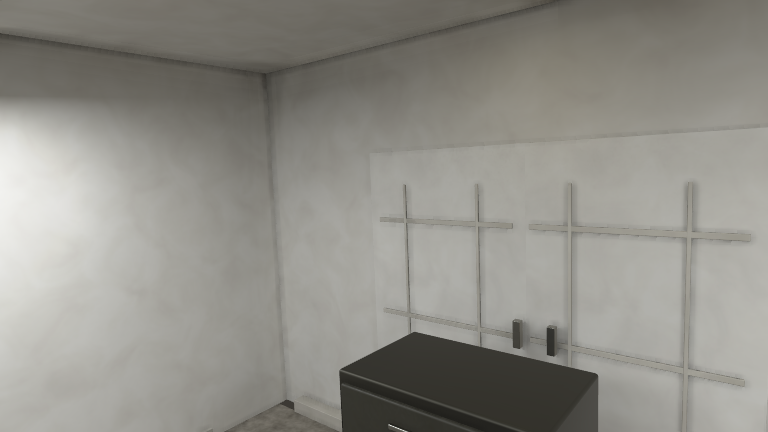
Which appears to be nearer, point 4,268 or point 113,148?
point 4,268

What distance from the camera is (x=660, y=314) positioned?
2569 mm

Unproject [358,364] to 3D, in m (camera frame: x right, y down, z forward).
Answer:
(-0.122, 0.713, 2.283)

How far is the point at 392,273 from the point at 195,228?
168.9 centimetres

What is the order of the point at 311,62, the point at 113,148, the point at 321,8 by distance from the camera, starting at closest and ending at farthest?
the point at 321,8, the point at 113,148, the point at 311,62

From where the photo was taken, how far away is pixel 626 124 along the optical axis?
8.479 feet

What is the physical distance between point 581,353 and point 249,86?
3457 millimetres

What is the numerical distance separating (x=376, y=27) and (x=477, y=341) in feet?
7.32

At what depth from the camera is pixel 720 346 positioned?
94.99 inches

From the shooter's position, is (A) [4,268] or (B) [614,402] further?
(A) [4,268]

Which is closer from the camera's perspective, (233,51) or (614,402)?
(614,402)

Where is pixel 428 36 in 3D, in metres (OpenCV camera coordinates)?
(0.309, -1.248, 3.306)

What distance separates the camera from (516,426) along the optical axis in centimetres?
169.6

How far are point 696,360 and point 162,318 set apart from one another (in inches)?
142.69

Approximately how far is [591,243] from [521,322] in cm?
66.9

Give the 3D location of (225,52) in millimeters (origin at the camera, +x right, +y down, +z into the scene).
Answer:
(-1205, -1243, 3615)

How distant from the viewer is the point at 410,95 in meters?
3.45

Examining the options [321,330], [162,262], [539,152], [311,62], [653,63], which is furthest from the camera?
[321,330]

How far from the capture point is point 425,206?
3461 millimetres

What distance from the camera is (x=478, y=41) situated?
10.090 feet

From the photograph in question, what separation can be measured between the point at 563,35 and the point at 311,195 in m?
2.41

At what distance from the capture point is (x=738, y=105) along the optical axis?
2.27 m

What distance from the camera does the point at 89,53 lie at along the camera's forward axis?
330.4 cm
